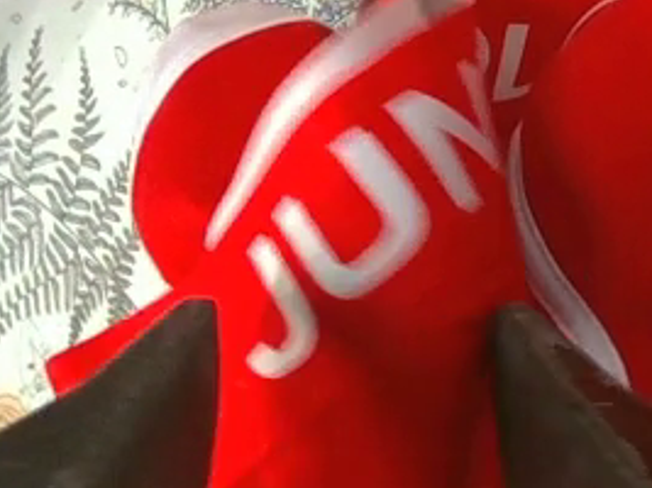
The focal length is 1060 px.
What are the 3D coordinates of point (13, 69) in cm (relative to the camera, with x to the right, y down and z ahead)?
(-10.6, -6.0, 36.1)

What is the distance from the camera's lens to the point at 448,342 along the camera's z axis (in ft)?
0.459

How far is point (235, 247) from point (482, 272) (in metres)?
0.033

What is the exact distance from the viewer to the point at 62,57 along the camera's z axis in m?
0.341

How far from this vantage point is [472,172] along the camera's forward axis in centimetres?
13.9

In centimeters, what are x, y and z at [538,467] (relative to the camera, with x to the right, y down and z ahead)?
(2.5, 2.6, 12.5)

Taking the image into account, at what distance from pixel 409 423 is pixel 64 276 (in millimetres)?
203

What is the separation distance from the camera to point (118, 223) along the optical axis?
0.307m

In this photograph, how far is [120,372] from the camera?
4.47 inches

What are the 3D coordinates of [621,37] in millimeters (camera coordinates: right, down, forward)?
(42, -29, 147)

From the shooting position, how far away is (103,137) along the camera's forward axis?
0.319 meters

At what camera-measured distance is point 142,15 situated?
31.6cm

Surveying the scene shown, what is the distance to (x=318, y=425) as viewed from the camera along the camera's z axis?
0.460 ft

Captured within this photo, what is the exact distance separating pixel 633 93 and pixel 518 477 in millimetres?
54

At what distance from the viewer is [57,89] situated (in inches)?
13.45
